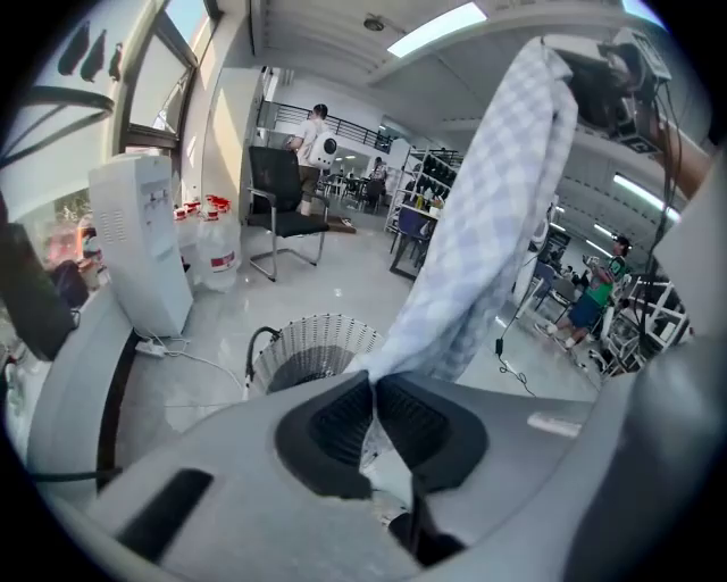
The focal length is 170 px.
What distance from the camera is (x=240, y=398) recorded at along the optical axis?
1.744ft

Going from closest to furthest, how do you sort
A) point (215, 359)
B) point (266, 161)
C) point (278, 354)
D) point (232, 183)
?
1. point (278, 354)
2. point (215, 359)
3. point (266, 161)
4. point (232, 183)

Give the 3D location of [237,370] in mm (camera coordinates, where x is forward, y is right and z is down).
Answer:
(626, -596, 378)

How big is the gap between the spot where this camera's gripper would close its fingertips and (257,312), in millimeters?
1090

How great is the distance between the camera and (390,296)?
4.996ft

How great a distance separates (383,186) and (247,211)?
3.276 meters

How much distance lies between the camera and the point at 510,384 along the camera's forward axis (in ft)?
3.033

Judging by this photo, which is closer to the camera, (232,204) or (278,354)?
(278,354)

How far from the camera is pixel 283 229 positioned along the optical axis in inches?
40.61

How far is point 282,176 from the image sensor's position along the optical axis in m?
1.177

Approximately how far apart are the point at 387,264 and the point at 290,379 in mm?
1806

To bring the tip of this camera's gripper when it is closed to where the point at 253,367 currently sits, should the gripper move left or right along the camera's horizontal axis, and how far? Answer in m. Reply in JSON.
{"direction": "left", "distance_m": 0.259}

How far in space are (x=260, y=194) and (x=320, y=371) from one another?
1118mm

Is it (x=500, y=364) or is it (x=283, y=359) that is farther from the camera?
(x=500, y=364)

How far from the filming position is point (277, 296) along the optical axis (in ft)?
3.662

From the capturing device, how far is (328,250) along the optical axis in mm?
2013

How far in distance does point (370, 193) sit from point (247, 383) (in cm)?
446.3

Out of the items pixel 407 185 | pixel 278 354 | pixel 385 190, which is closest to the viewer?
pixel 278 354

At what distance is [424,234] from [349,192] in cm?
360.7

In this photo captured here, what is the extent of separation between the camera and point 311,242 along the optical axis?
6.771 feet

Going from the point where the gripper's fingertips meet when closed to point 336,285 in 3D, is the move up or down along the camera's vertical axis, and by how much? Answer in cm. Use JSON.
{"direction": "up", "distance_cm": 6.5}

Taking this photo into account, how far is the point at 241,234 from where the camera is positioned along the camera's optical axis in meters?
1.766

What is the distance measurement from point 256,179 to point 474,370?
80.72 inches

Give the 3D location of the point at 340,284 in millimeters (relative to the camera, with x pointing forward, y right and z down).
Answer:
(1461, -245, -21)

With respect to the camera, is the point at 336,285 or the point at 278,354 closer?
the point at 278,354

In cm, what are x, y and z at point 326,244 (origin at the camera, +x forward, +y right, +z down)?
(214.6, -54.4, -54.7)

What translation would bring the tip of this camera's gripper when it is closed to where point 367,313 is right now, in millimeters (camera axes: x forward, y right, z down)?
(1128, -17, 136)
